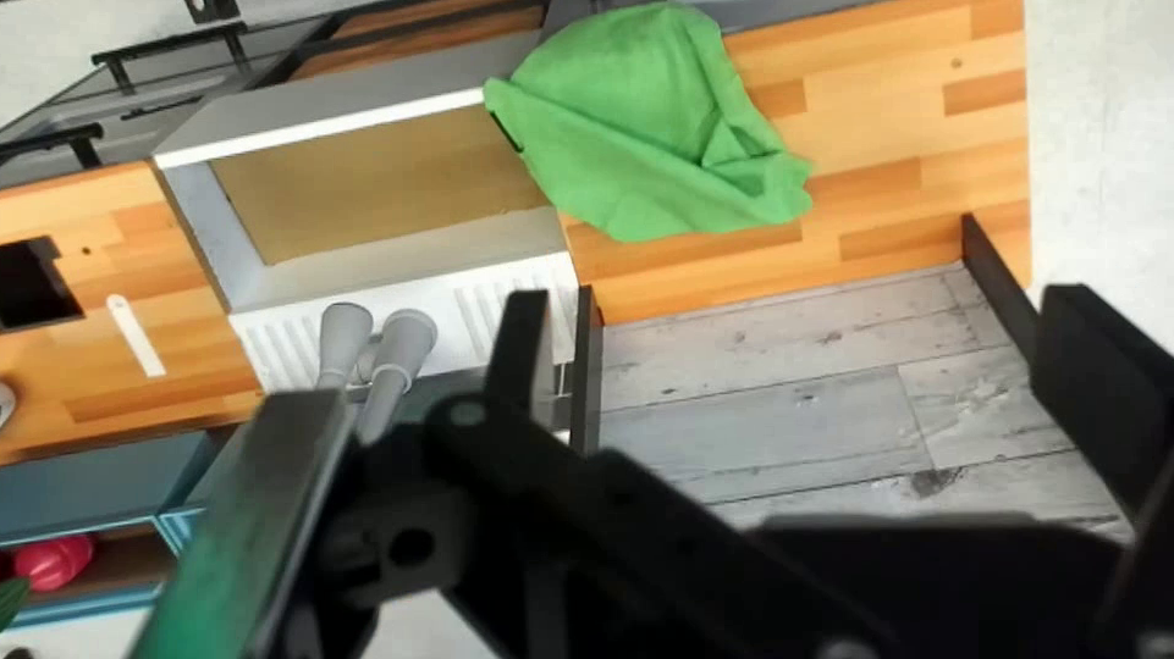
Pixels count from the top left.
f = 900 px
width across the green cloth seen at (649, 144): 17.9 cm
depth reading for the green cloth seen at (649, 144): 69.4 cm
